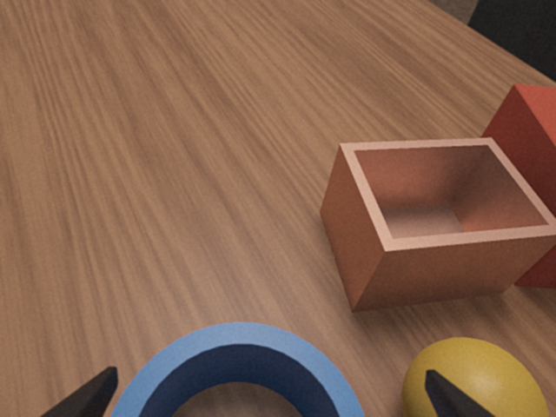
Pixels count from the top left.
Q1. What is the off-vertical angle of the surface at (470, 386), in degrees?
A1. 67°

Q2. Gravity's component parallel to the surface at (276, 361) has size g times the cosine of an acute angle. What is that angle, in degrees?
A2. 0°

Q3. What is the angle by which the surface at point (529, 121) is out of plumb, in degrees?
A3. 0°

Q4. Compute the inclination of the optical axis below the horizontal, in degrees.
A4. 49°

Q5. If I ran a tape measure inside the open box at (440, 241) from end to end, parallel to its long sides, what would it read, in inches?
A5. 3 inches

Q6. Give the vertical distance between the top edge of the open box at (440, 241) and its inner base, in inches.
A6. 2 inches

